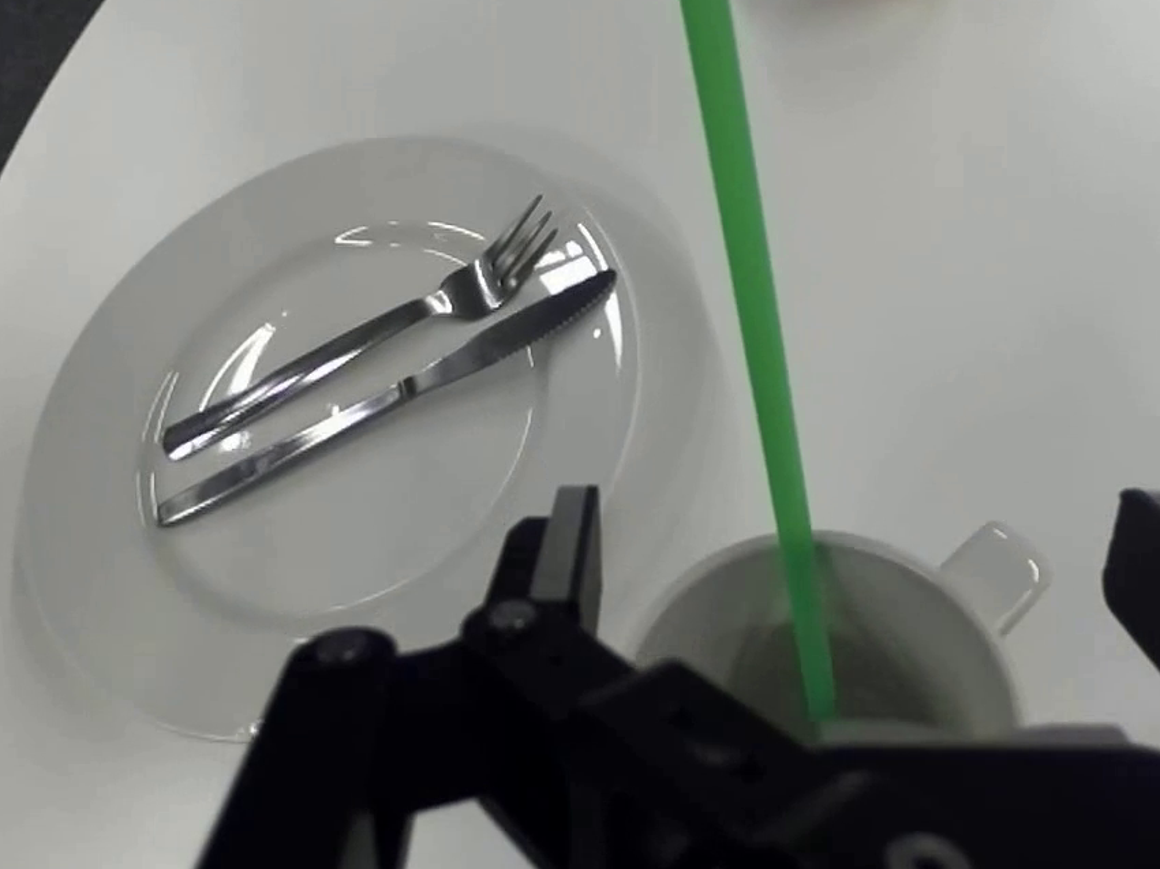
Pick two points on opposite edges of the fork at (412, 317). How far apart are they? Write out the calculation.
Real span ~ 16.4 cm
Edge pixels: (210, 444), (555, 229)
Span in pixels = sqrt((555 - 210)**2 + (444 - 229)**2) = 407 px
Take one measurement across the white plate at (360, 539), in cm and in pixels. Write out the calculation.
Real span ~ 24.9 cm
Edge pixels: (73, 660), (567, 191)
Span in pixels = sqrt((567 - 73)**2 + (660 - 191)**2) = 681 px
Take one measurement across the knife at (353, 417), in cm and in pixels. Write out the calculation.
Real span ~ 20.0 cm
Edge pixels: (157, 519), (615, 282)
Span in pixels = sqrt((615 - 157)**2 + (519 - 282)**2) = 516 px
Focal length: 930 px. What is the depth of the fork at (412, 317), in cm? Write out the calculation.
Depth = focal length * real span / span in pixels = 930 * 16.4 / 407 = 37.5 cm
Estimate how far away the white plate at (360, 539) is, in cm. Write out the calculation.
Depth = focal length * real span / span in pixels = 930 * 24.9 / 681 = 34.0 cm
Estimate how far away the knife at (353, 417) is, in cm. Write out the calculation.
Depth = focal length * real span / span in pixels = 930 * 20.0 / 516 = 36.0 cm
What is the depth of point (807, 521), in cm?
20.0
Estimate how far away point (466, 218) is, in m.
0.40
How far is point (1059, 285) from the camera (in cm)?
33.5
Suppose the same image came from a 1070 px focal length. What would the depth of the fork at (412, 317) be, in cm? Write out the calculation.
Depth = focal length * real span / span in pixels = 1070 * 16.4 / 407 = 43.1 cm
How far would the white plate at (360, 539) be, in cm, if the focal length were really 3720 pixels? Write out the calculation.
Depth = focal length * real span / span in pixels = 3720 * 24.9 / 681 = 136.0 cm
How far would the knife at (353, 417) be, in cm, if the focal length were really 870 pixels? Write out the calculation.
Depth = focal length * real span / span in pixels = 870 * 20.0 / 516 = 33.7 cm
